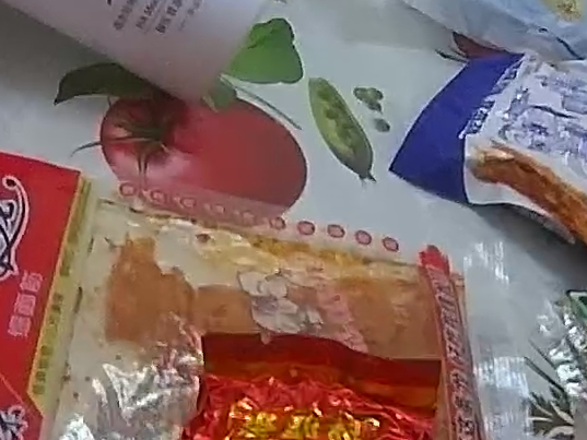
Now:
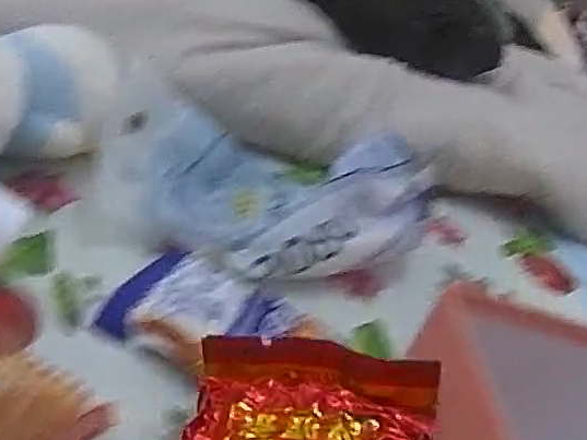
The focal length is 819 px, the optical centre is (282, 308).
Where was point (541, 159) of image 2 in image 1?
out of view
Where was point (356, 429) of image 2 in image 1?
moved
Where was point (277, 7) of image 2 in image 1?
out of view
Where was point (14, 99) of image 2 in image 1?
out of view
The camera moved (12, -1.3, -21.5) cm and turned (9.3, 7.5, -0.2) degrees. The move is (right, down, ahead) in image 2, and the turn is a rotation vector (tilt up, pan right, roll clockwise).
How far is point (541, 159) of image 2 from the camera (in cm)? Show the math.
Same point in image 1: out of view, so can't triangulate
Estimated depth ≈ 85.4 cm
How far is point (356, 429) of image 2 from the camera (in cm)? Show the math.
Same point in image 1: it moved, so can't triangulate
Estimated depth ≈ 16.0 cm
